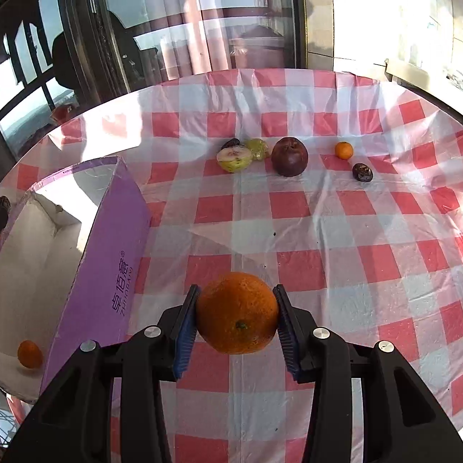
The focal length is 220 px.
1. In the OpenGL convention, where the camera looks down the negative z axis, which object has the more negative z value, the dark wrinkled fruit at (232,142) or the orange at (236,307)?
the dark wrinkled fruit
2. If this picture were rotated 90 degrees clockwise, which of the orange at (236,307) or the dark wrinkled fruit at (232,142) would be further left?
the orange
